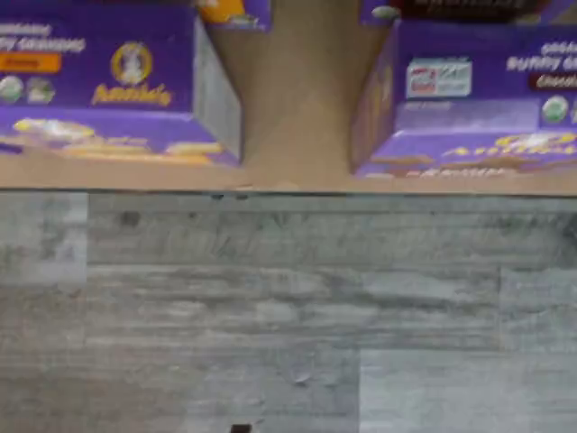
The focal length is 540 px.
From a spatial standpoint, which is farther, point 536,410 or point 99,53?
point 536,410

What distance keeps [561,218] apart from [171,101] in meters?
0.396

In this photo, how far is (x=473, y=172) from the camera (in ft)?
1.227

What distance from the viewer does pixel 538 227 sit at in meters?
0.492

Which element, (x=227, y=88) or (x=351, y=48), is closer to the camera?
(x=227, y=88)

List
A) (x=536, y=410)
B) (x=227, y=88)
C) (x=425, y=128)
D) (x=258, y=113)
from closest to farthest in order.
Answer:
(x=425, y=128)
(x=227, y=88)
(x=258, y=113)
(x=536, y=410)

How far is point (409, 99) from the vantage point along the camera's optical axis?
22.2 centimetres

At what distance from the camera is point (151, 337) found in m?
0.495

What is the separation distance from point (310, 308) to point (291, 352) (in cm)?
4.4

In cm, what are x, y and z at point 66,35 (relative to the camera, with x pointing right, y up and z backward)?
(-9.4, 7.8, -22.4)

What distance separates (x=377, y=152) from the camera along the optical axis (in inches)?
10.99

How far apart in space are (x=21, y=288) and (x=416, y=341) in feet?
1.187

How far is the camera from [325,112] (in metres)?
0.423

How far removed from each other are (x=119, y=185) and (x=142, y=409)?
0.689ft

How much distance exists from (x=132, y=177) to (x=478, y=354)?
1.104ft

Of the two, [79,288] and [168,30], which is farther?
[79,288]

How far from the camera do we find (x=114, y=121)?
0.773 feet

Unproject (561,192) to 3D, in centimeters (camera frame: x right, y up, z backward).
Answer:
(20.6, 2.6, -42.5)

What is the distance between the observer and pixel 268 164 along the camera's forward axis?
0.424 m

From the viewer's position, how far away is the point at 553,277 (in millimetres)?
492

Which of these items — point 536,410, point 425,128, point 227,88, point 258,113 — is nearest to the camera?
point 425,128

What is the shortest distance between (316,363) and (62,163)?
0.273m

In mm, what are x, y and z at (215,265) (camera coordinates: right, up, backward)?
(-74, -36, -495)
